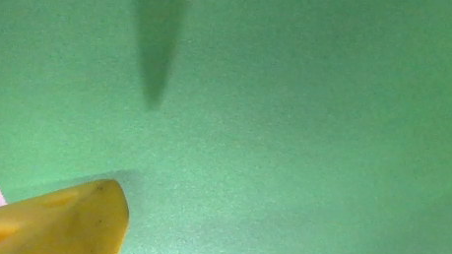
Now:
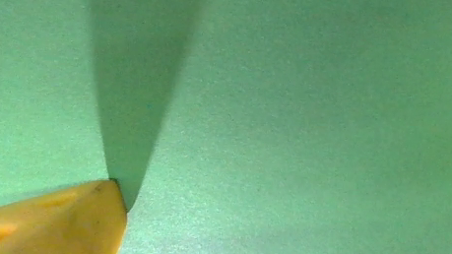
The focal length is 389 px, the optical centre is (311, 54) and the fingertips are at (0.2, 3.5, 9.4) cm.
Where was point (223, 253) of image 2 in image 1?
[229, 239]
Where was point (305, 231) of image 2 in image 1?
[308, 216]
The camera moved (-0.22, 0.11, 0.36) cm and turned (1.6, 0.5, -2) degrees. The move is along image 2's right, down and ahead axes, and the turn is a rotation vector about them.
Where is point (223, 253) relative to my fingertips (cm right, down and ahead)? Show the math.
In image 1: (229, 239)
Lens distortion: small
Without the rotation = (229, 239) rotated by (-1.6, -0.5, 2) degrees = (218, 250)
Disparity in x = 218 - 223 = -5 px, too small to triangulate
Depth: about 10.3 cm
Right of the camera = (x - centre x) * depth / focal length = (223 - 311) * 10.3 / 389 = -2.3 cm
Down from the camera = (y - centre y) * depth / focal length = (253 - 54) * 10.3 / 389 = 5.3 cm
From the fingertips = (right, down, depth) - fingertips = (-2.3, 5.3, 10.3) - (0.2, 3.5, 9.4) = (-2.5, 1.8, 0.9) cm
Between the fingers? no
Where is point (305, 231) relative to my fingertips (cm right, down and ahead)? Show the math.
In image 1: (308, 216)
Lens distortion: small
Without the rotation = (308, 216) rotated by (-1.6, -0.5, 2) degrees = (299, 229)
Disparity in x = 299 - 305 = -6 px, too small to triangulate
Depth: about 9.9 cm
Right of the camera = (x - centre x) * depth / focal length = (305 - 311) * 9.9 / 389 = -0.2 cm
Down from the camera = (y - centre y) * depth / focal length = (231 - 54) * 9.9 / 389 = 4.5 cm
From the fingertips = (right, down, depth) - fingertips = (-0.2, 4.5, 9.9) - (0.2, 3.5, 9.4) = (-0.4, 1.0, 0.5) cm
Between the fingers? maybe
